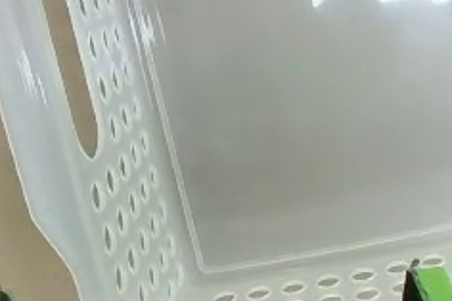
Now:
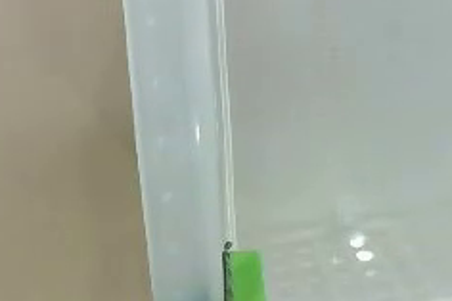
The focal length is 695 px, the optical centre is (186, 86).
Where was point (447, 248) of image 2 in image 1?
out of view
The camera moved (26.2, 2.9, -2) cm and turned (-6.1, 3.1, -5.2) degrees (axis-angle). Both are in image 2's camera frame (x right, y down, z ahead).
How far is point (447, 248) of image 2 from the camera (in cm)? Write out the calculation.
Match in image 1: out of view, so can't triangulate
Depth ≈ 23.3 cm
